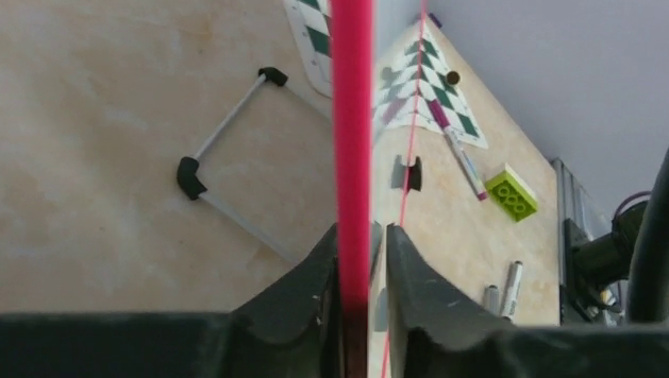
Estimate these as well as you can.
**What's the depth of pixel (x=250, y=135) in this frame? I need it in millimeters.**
328 mm

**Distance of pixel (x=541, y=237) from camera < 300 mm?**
No

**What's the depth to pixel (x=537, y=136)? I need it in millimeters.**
872 mm

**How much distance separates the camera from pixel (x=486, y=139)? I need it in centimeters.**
65.7 cm

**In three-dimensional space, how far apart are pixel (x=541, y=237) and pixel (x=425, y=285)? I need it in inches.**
22.6 in

